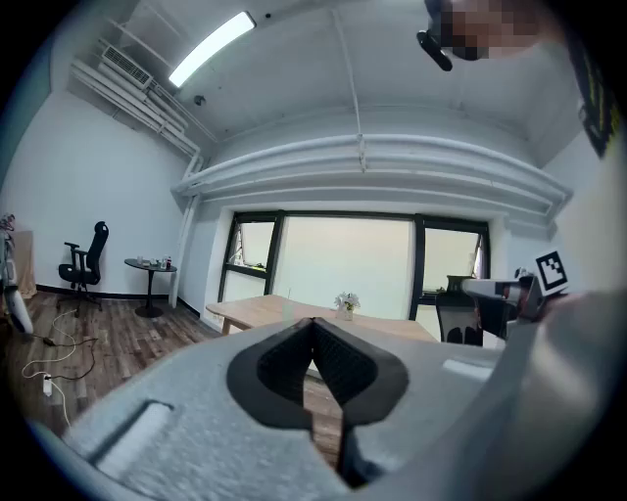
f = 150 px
- How far is the table seen at 258,311 from where the picture was taken, in centimeters? Leave out the unit.
= 91
- what depth is the point at 432,332 at
Measure in centimeters. Leave out the unit.
= 120
- Can you tell how far the point at 348,270 is from the camera, in centimeters? Leave out the unit.
= 163
- Is the point at 284,117 at less than 100 centimeters from the camera?
= no
- Need depth of the point at 358,282 from the camera. Measure in centimeters. Leave out the unit.
= 157
- Which is the more distant of the point at 193,245 and the point at 374,209?
= point at 193,245
